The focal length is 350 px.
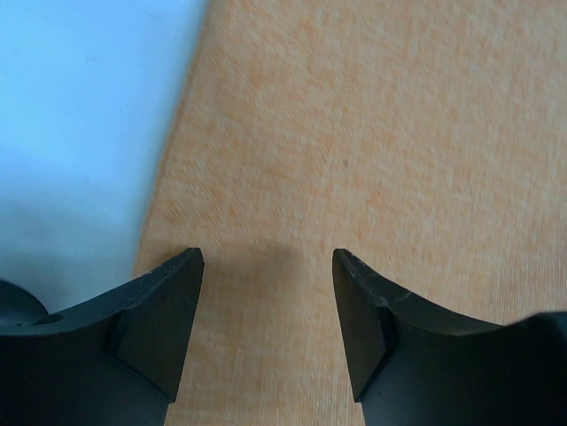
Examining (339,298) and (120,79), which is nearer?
(339,298)

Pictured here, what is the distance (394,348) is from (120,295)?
69 millimetres

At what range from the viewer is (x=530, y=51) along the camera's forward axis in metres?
0.23

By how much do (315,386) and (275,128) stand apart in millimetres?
130

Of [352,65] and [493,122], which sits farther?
[493,122]

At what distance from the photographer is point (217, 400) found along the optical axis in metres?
0.16

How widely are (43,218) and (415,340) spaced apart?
0.16 m

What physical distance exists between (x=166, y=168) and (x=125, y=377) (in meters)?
0.10

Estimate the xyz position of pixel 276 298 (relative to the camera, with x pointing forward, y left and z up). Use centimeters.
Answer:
(16.4, 0.4, -3.8)

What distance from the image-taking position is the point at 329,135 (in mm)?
177

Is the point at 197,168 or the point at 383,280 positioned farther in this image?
the point at 197,168

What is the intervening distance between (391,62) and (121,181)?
15.5cm

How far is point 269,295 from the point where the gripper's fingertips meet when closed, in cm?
2.4

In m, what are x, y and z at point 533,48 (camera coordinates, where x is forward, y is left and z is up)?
(0.229, -0.165, 0.113)

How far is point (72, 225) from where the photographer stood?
6.13 inches

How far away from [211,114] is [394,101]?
10.3 centimetres

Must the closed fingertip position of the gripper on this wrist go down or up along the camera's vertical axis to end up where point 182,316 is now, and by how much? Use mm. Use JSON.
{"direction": "down", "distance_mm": 18}

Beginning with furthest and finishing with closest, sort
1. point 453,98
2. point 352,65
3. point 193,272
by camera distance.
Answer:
1. point 453,98
2. point 352,65
3. point 193,272

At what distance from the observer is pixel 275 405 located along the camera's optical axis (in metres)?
0.17

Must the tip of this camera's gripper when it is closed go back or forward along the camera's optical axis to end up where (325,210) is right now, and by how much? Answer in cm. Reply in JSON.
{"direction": "forward", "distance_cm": 2.7}

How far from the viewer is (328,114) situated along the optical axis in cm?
17.6

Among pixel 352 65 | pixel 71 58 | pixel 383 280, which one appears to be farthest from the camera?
pixel 352 65

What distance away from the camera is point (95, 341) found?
63 millimetres

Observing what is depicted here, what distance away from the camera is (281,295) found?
16.5 centimetres

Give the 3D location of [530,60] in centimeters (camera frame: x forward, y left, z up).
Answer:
(22.8, -16.3, 10.4)

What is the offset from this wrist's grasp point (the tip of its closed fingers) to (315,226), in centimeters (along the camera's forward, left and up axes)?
(2.4, -2.1, 1.2)

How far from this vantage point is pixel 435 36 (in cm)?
20.1
